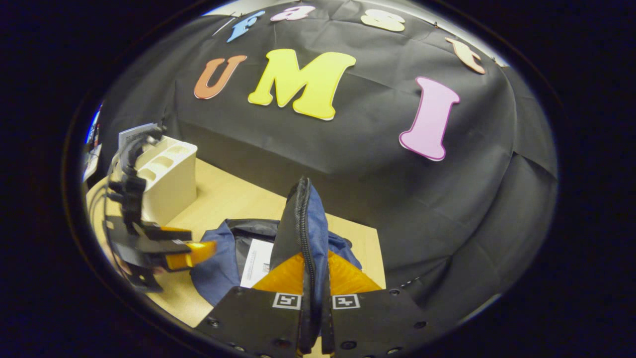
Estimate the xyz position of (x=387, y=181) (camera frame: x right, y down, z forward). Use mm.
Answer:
(238, -46, 503)

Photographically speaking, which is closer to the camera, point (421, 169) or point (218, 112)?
point (421, 169)

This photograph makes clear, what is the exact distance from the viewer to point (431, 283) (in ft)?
1.632

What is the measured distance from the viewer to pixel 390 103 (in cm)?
39.4

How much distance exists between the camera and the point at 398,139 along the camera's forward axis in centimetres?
43.0

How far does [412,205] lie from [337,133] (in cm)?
38.4

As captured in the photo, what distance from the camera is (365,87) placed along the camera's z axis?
39.8cm

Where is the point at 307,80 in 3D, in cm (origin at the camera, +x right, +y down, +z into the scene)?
(-2.5, -44.4, 43.5)

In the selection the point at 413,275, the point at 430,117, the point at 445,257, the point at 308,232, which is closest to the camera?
the point at 308,232

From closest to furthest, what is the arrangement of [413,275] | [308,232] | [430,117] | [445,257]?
[308,232]
[430,117]
[445,257]
[413,275]

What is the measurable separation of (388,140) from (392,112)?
4.12 inches

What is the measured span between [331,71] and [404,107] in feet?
0.905

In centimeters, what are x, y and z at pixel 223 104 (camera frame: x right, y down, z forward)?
(-40.2, -44.4, 53.0)

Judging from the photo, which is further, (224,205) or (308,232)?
(224,205)

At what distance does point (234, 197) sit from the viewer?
1.821ft

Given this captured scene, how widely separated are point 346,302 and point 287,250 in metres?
0.095

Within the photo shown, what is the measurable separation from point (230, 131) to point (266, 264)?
0.600 meters

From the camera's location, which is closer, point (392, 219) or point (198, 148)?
point (392, 219)

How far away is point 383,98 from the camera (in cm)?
39.6

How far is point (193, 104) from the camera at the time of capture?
1.801ft

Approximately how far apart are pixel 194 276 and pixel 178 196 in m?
0.262

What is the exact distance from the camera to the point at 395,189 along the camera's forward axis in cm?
50.5

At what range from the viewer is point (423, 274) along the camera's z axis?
565 millimetres
